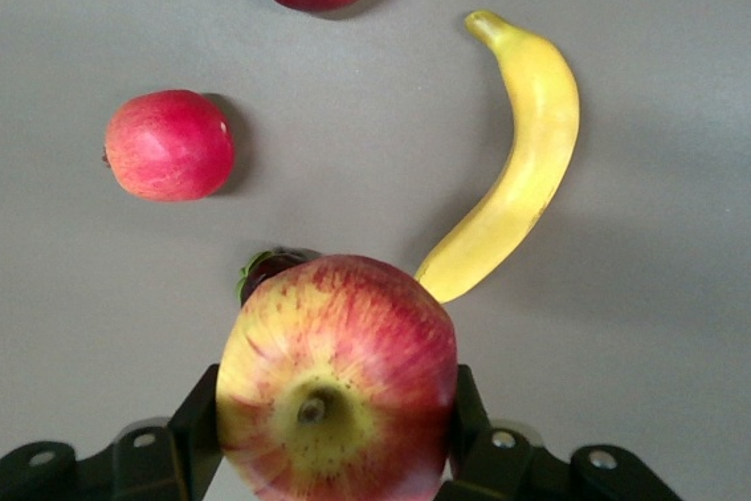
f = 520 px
If the apple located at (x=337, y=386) were moved slightly rightward in the frame, would it get farther from the plain red round fruit located at (x=170, y=151) in the image?
a: yes
b: no
Answer: a
If the arm adds an item to the left end of the row formed by the banana and the plain red round fruit located at (x=170, y=151), which one does it go next to, the banana or the plain red round fruit located at (x=170, y=151)?
a: the banana
b: the plain red round fruit
Answer: b
If they were exactly equal in size, which would fill less of the frame: the plain red round fruit located at (x=170, y=151) or the apple?
a: the plain red round fruit
b: the apple
Answer: a
If this photo were mirrored horizontally, would the apple appear to the left or right of the banana?
a: right
b: left
Answer: a
